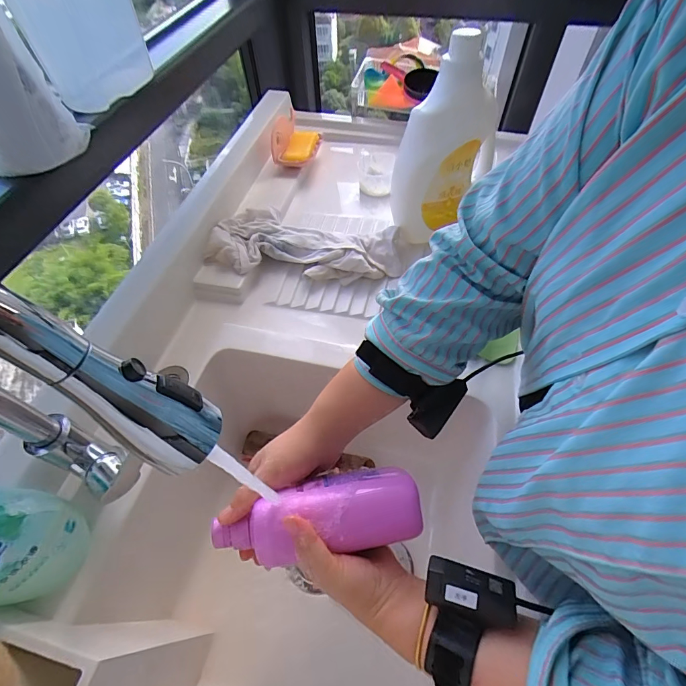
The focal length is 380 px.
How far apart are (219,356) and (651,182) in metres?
0.534

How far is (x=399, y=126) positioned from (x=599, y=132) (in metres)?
0.776

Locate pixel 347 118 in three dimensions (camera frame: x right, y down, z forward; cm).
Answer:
(1.1, -54.9, 93.7)

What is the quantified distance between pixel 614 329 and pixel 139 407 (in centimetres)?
28.1

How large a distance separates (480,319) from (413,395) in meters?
0.104

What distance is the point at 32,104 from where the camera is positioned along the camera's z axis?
0.398m

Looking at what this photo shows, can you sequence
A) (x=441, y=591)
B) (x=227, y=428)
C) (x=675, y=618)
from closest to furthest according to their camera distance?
(x=675, y=618)
(x=441, y=591)
(x=227, y=428)

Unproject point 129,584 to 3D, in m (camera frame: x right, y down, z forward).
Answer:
(-0.268, 0.305, 0.483)

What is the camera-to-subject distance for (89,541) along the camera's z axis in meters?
0.433

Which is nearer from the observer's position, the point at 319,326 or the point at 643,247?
the point at 643,247

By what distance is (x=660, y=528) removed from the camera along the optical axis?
0.188 metres

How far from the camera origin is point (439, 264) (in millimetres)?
362

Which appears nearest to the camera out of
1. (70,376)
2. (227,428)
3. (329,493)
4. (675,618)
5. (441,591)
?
(70,376)

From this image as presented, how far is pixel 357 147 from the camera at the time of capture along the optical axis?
3.097 ft

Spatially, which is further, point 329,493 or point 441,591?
point 329,493

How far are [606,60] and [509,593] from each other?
38.2 centimetres

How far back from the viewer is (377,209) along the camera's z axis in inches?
31.86

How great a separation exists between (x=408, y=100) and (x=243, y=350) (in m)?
0.705

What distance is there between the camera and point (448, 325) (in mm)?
360

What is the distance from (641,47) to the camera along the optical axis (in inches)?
8.28

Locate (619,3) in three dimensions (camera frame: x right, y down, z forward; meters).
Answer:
(0.569, -0.697, 0.787)

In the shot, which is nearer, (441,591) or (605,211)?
(605,211)

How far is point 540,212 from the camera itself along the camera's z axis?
0.292 m
